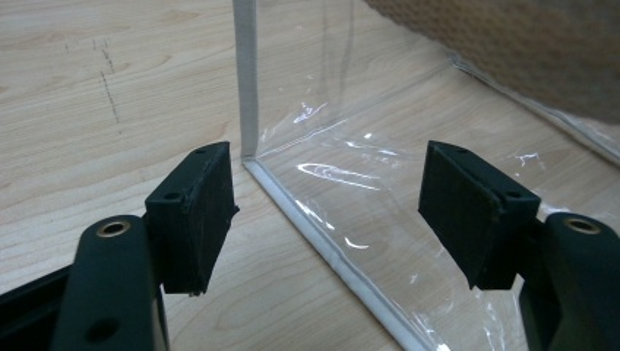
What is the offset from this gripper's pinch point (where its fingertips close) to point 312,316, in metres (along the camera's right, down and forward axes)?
(-0.004, 0.077, 0.054)

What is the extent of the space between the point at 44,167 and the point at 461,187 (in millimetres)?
232

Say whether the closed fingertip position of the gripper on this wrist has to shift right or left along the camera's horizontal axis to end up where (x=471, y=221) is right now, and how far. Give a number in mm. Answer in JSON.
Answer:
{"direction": "right", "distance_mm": 38}

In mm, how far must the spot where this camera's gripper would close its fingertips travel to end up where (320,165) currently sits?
114

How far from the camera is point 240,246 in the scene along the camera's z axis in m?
0.180

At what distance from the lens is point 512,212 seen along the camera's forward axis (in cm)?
7.3

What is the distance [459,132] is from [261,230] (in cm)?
18.3

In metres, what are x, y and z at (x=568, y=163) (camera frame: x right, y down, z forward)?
(0.208, -0.010, 0.254)

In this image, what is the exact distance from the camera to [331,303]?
0.548ft

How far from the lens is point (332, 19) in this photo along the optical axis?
1.139ft

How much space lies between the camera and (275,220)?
0.632 feet

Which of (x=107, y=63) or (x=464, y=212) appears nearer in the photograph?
(x=464, y=212)

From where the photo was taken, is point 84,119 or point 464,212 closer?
point 464,212

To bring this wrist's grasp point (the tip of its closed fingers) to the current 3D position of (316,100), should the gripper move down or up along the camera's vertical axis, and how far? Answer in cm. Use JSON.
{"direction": "up", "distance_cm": 5.8}

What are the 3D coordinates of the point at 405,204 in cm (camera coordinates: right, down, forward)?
(6.4, 1.9, 21.1)

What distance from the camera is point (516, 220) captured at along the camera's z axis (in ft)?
0.242

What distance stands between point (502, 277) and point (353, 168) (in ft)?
0.488

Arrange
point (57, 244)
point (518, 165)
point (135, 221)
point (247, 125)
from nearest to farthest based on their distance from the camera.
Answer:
point (135, 221) → point (57, 244) → point (247, 125) → point (518, 165)

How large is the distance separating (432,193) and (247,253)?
0.112 metres

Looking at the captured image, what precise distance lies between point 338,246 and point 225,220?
9.9 cm

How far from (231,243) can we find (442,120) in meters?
0.198

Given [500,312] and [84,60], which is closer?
[500,312]

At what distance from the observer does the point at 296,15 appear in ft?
1.129

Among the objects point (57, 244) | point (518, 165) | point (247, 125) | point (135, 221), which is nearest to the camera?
point (135, 221)

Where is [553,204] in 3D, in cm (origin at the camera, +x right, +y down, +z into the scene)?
(17.5, 2.0, 22.6)

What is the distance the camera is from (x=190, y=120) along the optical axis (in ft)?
0.764

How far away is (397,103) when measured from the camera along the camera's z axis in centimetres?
27.4
